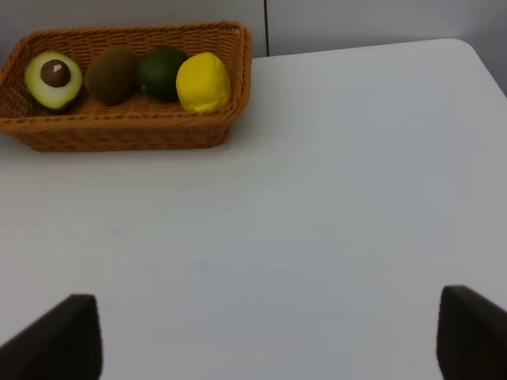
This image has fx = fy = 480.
The width of the green fruit @ column 159, row 66 is five centimetres.
Along the camera's viewing axis, the orange-tan basket is forty-seven centimetres out.
